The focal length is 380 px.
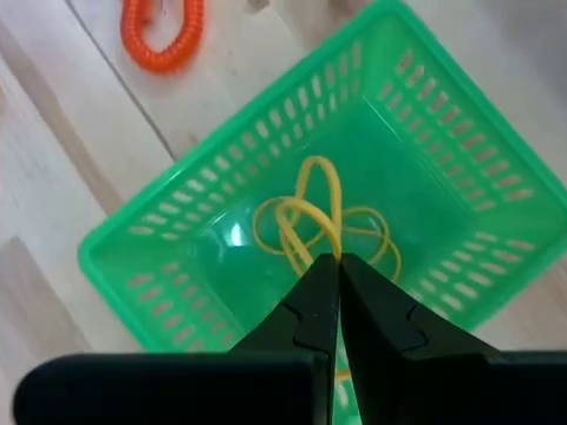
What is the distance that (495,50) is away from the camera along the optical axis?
0.655 ft

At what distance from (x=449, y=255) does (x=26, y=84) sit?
23.7cm

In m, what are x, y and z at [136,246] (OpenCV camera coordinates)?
(-0.060, 0.014, 0.161)

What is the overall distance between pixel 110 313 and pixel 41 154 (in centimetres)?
9.1

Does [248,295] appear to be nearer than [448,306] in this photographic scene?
No

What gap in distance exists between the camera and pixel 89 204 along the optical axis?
0.209 meters

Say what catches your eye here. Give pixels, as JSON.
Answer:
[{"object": "green plastic mesh basket", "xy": [488, 247]}]

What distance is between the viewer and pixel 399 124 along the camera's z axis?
0.185 m

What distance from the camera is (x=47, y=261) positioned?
20.6cm

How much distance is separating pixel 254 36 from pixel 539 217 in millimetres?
165

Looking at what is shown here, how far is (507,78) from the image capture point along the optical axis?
0.199 meters

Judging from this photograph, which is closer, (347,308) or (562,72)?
(347,308)

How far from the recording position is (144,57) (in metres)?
0.202

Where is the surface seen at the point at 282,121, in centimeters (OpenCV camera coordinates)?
(0.0, -3.8, 16.0)

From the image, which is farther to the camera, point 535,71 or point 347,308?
point 535,71

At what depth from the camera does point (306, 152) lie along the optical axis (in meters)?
0.192

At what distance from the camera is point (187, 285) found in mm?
184

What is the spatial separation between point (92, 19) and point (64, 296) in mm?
150
